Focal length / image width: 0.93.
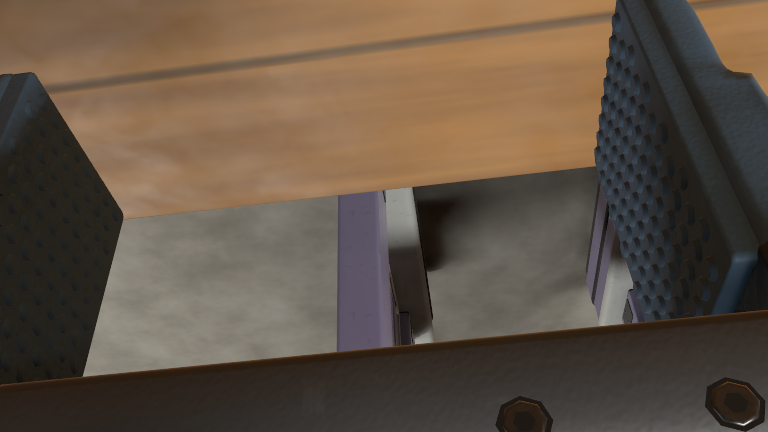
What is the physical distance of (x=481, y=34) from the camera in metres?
0.280

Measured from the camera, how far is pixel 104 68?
11.26 inches

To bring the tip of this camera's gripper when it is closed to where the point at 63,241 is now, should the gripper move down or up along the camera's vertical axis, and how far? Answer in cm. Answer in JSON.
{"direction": "down", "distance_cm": 2.2}

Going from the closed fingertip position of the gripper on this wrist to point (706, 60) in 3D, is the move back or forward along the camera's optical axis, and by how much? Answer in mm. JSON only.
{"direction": "back", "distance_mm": 31}

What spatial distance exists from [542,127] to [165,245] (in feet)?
4.679

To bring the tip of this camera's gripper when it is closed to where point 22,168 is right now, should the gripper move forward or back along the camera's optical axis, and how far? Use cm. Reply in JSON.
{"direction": "back", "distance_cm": 1.7}

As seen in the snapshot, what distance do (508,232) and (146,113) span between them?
1384mm

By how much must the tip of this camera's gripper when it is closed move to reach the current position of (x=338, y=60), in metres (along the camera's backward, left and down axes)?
(-0.157, 0.010, -0.045)

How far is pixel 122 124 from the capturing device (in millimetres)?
309

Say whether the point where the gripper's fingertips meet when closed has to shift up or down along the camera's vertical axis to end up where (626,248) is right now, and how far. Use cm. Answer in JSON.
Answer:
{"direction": "down", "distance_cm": 2.3}

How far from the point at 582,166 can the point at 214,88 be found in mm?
171

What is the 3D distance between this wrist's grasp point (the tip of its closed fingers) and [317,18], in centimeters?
15.4

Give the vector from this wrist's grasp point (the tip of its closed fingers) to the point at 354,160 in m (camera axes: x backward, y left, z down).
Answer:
(-0.201, 0.005, -0.008)

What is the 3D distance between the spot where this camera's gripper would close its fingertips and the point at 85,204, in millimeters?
49

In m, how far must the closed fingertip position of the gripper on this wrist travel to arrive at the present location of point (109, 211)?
0.050

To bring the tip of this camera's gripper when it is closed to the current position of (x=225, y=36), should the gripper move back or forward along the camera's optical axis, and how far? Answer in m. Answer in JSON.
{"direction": "forward", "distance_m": 0.147}

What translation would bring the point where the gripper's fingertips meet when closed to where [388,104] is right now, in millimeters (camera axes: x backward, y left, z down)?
(-176, -10, -30)

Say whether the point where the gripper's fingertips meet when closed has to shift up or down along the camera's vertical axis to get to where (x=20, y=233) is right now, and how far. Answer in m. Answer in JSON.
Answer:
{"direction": "down", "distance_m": 0.020}

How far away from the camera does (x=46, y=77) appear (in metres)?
0.288

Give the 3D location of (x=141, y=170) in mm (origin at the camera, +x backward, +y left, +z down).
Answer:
(-331, 112, -21)
